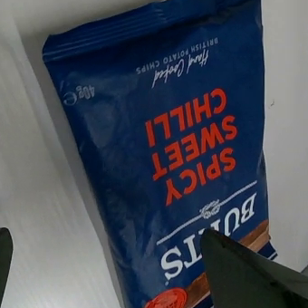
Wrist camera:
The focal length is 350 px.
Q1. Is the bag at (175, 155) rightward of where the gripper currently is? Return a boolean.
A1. True

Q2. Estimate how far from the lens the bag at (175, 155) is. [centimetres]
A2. The depth is 18.0 centimetres.

